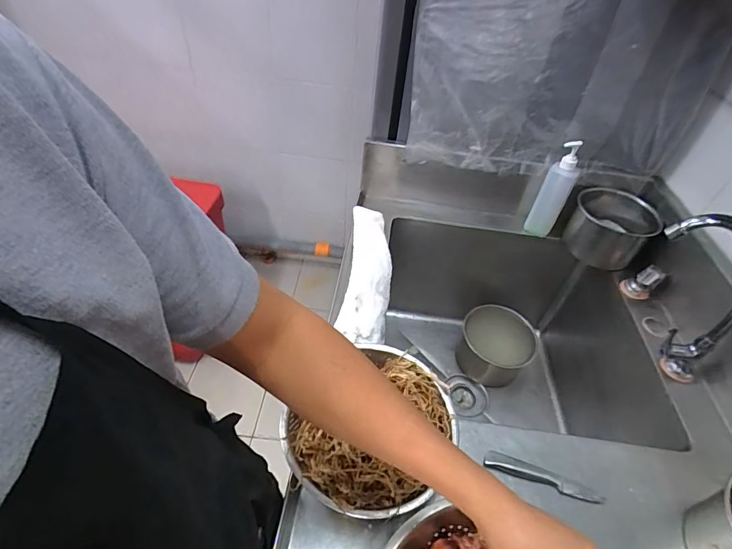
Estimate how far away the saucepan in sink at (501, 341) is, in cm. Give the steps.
Opposite edges: (493, 304), (493, 388)
Physical size: about 22.2 cm
Apparent size = 388 - 304 = 84 px
Focal length: about 400 px
Distance from the camera = focal length * physical size / apparent size = 400 * 22.2 / 84 = 105.7 cm
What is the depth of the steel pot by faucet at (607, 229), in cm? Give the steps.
Opposite edges: (577, 196), (663, 229)
Physical size: about 20.7 cm
Apparent size = sqrt((663 - 577)^2 + (229 - 196)^2) = 92 px
Distance from the camera = focal length * physical size / apparent size = 400 * 20.7 / 92 = 90.0 cm
